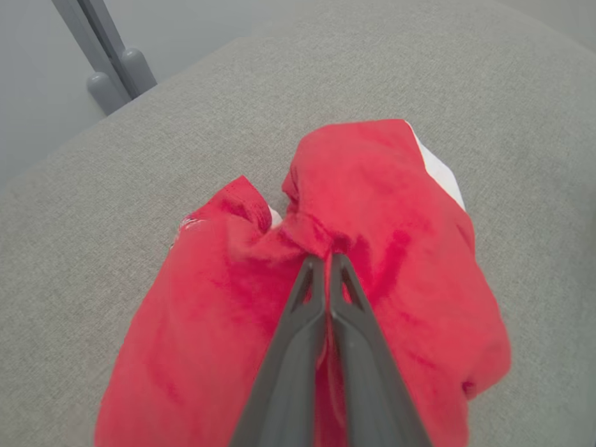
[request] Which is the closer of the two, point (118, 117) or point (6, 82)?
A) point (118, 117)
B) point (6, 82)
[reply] A
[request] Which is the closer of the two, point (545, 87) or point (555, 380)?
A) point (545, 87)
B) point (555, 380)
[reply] B
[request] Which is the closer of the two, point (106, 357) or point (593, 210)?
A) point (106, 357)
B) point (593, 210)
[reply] A
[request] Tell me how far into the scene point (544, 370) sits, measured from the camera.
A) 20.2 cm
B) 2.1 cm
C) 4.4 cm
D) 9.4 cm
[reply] A
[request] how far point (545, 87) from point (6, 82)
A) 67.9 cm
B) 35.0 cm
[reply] A
